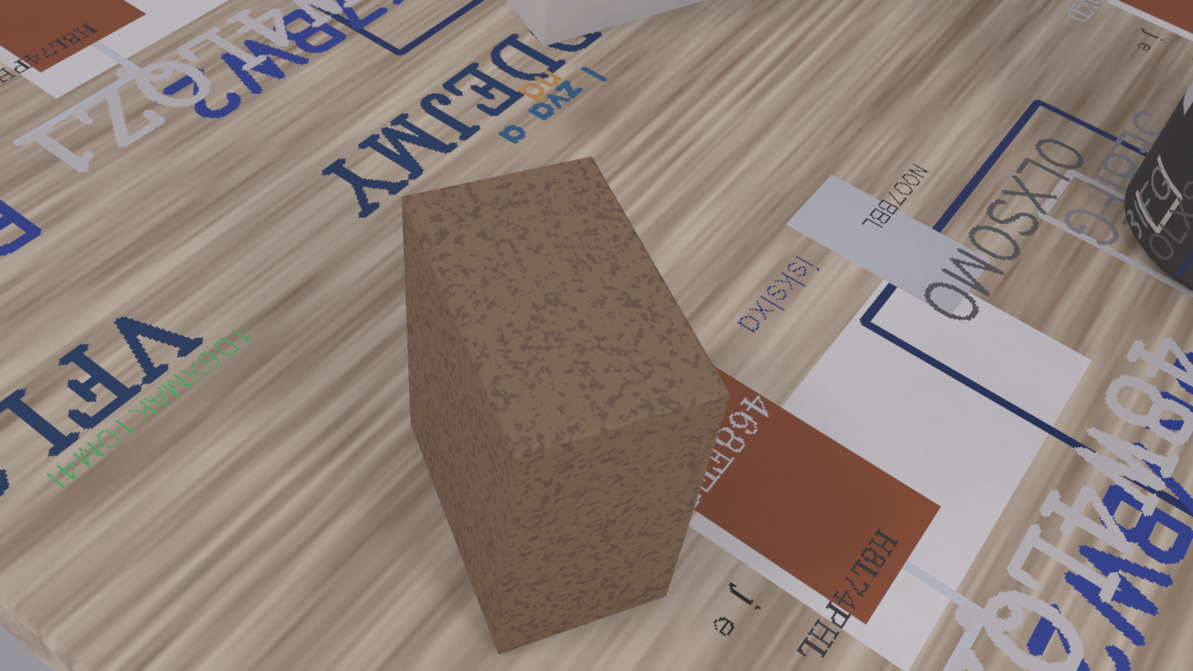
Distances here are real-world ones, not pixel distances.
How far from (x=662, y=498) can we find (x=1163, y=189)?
8.14 inches

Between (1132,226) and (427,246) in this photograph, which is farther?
(1132,226)

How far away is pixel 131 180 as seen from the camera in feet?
1.125

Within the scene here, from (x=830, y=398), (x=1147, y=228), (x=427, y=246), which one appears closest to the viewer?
(x=427, y=246)

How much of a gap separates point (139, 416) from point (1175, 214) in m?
0.294

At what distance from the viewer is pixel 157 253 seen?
327 millimetres

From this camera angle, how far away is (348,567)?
273mm

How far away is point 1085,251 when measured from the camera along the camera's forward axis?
14.33 inches

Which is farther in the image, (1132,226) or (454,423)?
(1132,226)

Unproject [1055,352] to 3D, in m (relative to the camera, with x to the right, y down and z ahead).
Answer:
(0.131, 0.005, 0.337)

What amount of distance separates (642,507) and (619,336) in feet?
0.125

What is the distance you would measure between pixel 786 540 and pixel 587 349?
10.0cm

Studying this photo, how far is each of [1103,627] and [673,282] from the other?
142 mm

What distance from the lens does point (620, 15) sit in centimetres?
41.0

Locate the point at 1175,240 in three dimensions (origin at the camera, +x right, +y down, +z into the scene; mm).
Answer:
(171, -28, 349)

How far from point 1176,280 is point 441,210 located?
242 millimetres

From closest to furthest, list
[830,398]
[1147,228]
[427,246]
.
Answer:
1. [427,246]
2. [830,398]
3. [1147,228]

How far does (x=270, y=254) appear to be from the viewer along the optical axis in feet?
1.085

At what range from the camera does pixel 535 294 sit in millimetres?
223

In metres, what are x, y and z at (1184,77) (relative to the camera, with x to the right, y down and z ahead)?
(0.212, -0.093, 0.426)

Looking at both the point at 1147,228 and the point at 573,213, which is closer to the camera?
the point at 573,213

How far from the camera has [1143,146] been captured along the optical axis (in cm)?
39.9

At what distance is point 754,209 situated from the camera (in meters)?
0.361
